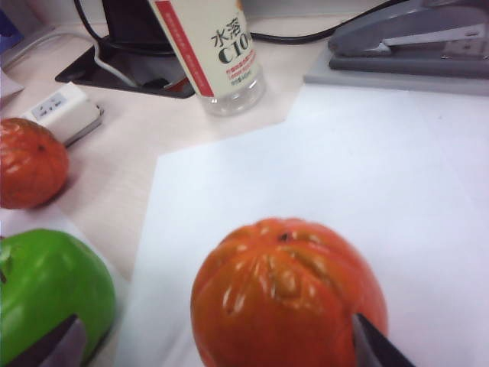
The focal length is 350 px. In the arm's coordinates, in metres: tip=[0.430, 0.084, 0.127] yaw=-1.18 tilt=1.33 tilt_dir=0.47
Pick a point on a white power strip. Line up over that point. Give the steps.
White power strip: pixel (69, 114)
Going straight down, the gripper lands at: (245, 350)
Offset right in the image ~ -0.200 m
Offset up in the image ~ 0.246 m
Image right, in the arm's axes = (cos(yaw), sin(yaw)) = (cos(-1.18), sin(-1.18)) = (0.381, -0.925)
Image up, in the arm's axes = (-sin(yaw), cos(yaw)) = (0.925, 0.381)
Move = offset right * image right + offset up * image up = -0.200 * (0.381, -0.925) + 0.246 * (0.925, 0.381) = (0.151, 0.279) m
Target = tip + move = (0.430, 0.084) + (0.151, 0.279) = (0.581, 0.363) m
Length of the move = sqrt(0.151**2 + 0.279**2) = 0.317 m
Already lined up (within 0.02 m)? 0.317 >= 0.02, so no
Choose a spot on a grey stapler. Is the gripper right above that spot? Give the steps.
Grey stapler: pixel (430, 37)
Going straight down, the gripper lands at: (245, 350)
Offset right in the image ~ 0.122 m
Offset up in the image ~ 0.208 m
Image right, in the arm's axes = (cos(yaw), sin(yaw)) = (cos(-1.18), sin(-1.18)) = (0.381, -0.925)
Image up, in the arm's axes = (-sin(yaw), cos(yaw)) = (0.925, 0.381)
Move = offset right * image right + offset up * image up = 0.122 * (0.381, -0.925) + 0.208 * (0.925, 0.381) = (0.239, -0.034) m
Target = tip + move = (0.430, 0.084) + (0.239, -0.034) = (0.669, 0.050) m
Length of the move = sqrt(0.239**2 + (-0.034)**2) = 0.241 m
Lined up (within 0.02 m)? 0.241 >= 0.02, so no
